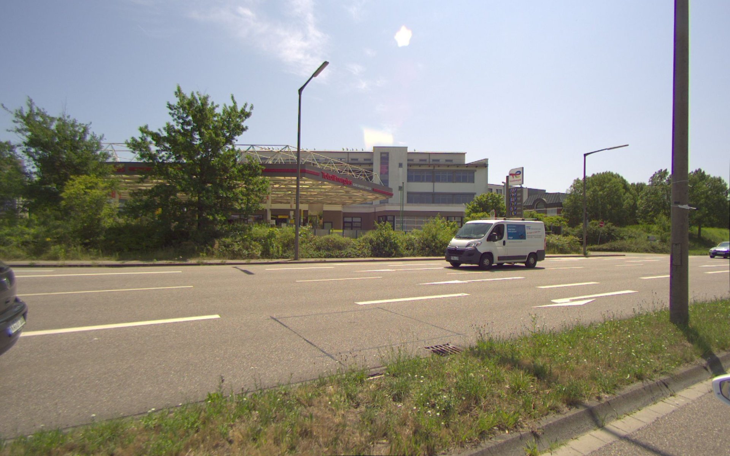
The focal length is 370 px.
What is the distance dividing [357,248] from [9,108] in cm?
1967

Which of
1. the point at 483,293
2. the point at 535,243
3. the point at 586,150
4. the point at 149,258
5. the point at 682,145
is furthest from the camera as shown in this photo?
the point at 586,150

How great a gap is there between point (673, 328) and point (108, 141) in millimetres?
32801

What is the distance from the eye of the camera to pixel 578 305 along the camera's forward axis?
7.73 metres

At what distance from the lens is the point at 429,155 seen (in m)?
73.4

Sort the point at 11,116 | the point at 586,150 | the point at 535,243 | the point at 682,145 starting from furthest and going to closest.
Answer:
the point at 586,150
the point at 11,116
the point at 535,243
the point at 682,145

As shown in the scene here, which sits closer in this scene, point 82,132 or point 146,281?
point 146,281

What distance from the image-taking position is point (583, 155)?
33133mm

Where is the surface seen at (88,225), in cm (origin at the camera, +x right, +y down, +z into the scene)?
(-1414, -28, 1893)

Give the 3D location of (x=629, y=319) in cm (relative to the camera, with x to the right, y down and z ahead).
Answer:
(400, 131, 573)

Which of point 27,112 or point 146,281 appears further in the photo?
point 27,112

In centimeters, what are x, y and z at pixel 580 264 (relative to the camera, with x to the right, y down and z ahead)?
(1026, 157, 1804)

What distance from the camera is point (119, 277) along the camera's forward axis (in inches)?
403

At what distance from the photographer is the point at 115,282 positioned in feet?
30.6

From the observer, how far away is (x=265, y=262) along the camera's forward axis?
1688 cm

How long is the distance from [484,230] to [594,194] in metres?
48.7

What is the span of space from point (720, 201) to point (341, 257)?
2684 inches

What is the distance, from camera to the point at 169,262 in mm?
15725

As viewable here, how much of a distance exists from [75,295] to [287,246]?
13613 mm

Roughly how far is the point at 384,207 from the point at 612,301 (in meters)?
35.3

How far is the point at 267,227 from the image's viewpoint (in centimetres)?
2058

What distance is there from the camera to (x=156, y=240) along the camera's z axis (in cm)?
1977
